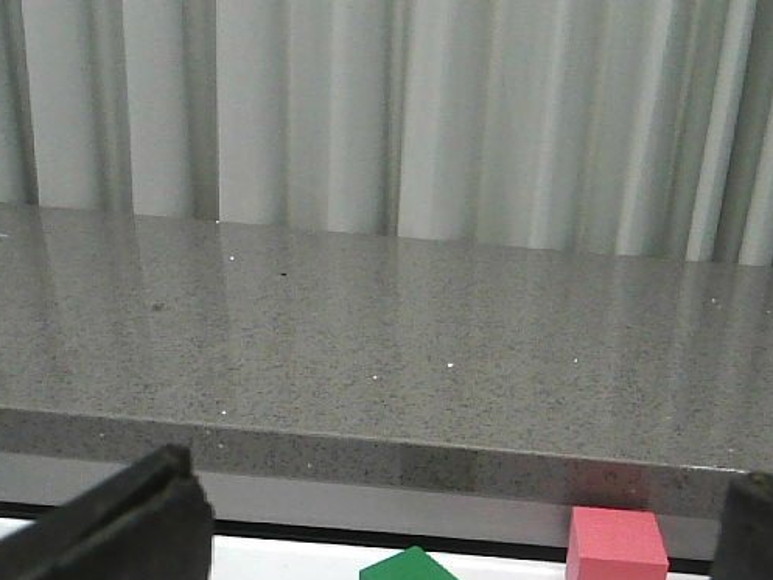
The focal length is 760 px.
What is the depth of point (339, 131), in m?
1.137
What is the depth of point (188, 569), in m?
0.090
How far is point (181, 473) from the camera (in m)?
0.088
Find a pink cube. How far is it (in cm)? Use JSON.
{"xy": [618, 559], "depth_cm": 50.7}
